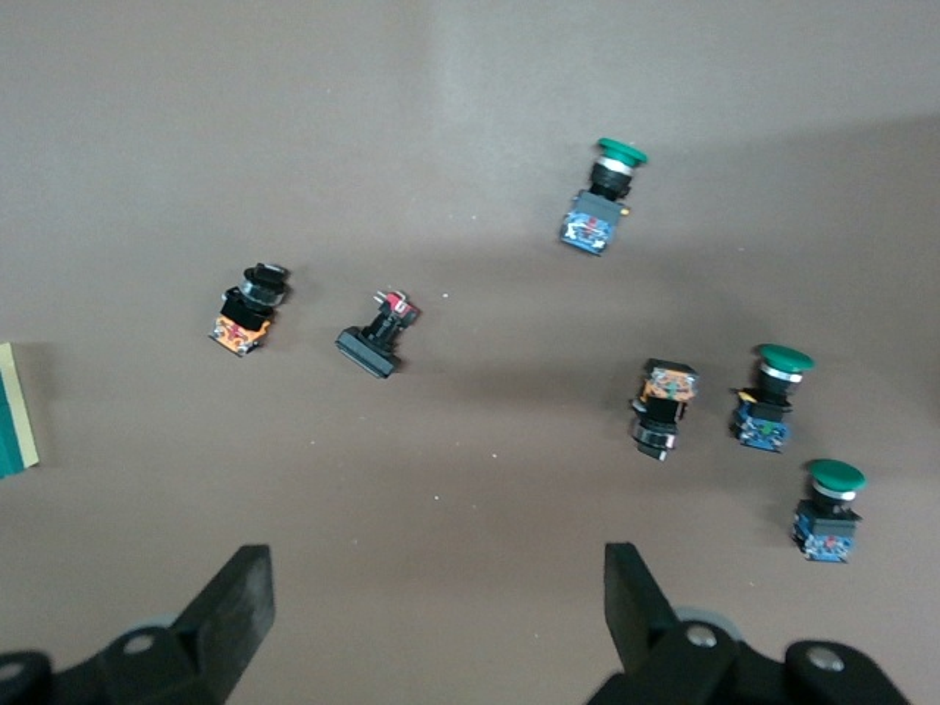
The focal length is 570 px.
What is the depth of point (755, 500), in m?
0.480
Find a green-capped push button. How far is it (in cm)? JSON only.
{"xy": [614, 150], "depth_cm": 39.6}
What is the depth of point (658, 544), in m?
0.500
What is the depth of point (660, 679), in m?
0.089
